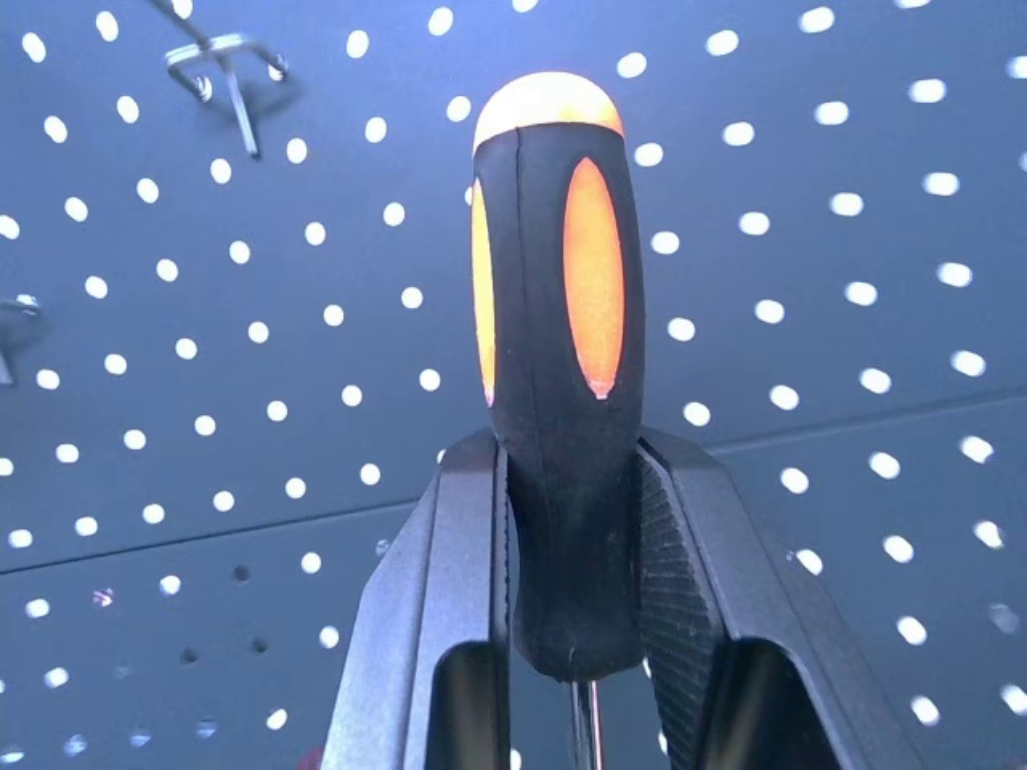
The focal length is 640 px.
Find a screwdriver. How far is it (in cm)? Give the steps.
Position in the image: (560, 387)
Edge pixels: (493, 426), (639, 416)
Size in pixels = √((639 − 493)² + (426 − 416)²) = 146 px
True size ≈ 2.0 cm
Distance from the camera = focal length × true size / size in pixels = 640 × 2.0 / 146 = 8.8 cm
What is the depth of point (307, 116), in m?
0.18
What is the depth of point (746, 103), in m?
0.17
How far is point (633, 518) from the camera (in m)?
0.09
